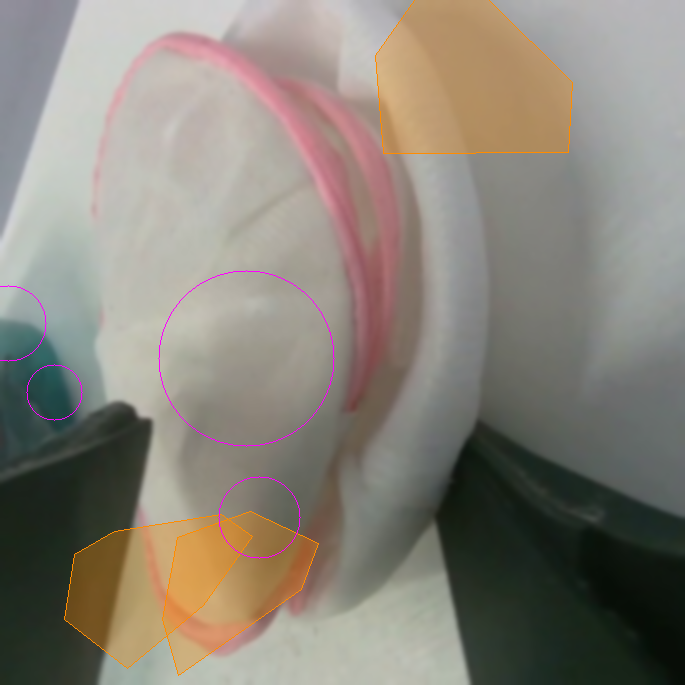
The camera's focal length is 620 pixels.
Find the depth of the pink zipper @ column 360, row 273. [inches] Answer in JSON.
{"value_in": 5}

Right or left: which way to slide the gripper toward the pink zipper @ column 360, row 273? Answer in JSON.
{"value": "right"}

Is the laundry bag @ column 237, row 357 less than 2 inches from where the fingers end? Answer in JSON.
{"value": true}

